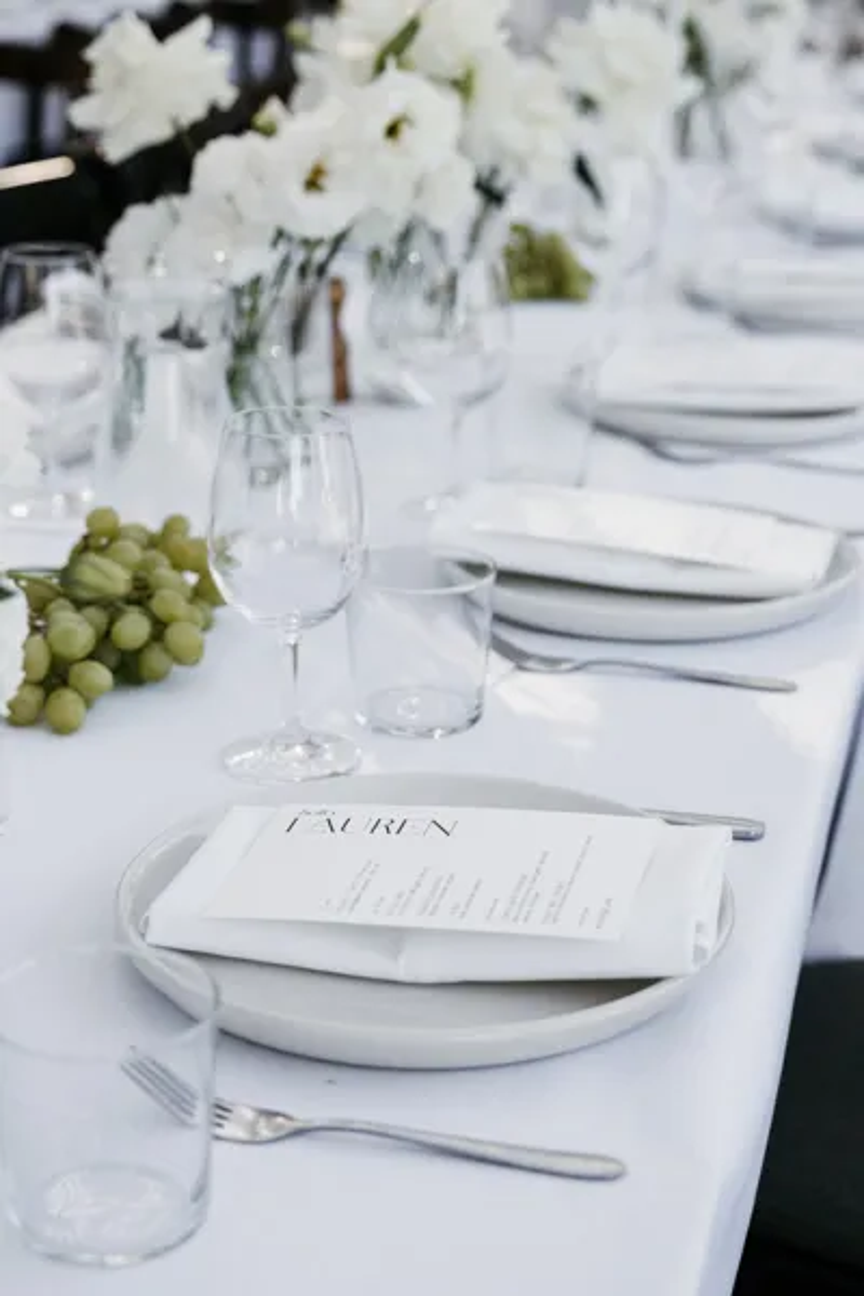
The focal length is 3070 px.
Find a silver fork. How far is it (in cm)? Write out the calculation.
Pixel: (292, 1126)
Edge pixels: (124, 1070), (625, 1173)
Size in pixels = sqrt((625 - 124)^2 + (1173 - 1070)^2) = 511 px
True size ≈ 20.3 cm
Depth = focal length * true size / size in pixels = 3070 * 20.3 / 511 = 122.0 cm
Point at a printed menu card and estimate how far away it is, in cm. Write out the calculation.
Pixel: (443, 871)
Edge pixels: (232, 871), (646, 867)
Size in pixels = sqrt((646 - 232)^2 + (871 - 867)^2) = 414 px
True size ≈ 18.4 cm
Depth = focal length * true size / size in pixels = 3070 * 18.4 / 414 = 136.4 cm
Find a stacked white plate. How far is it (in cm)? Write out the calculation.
Pixel: (644, 564)
Edge pixels: (437, 538), (852, 582)
Size in pixels = sqrt((852 - 437)^2 + (582 - 538)^2) = 417 px
True size ≈ 25.1 cm
Depth = focal length * true size / size in pixels = 3070 * 25.1 / 417 = 184.8 cm
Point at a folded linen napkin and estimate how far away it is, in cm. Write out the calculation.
Pixel: (443, 953)
Edge pixels: (150, 923), (720, 923)
Size in pixels = 720 - 150 = 570 px
True size ≈ 24.5 cm
Depth = focal length * true size / size in pixels = 3070 * 24.5 / 570 = 132.0 cm
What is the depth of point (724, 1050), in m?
1.307
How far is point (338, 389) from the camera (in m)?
2.395
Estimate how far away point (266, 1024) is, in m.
1.264
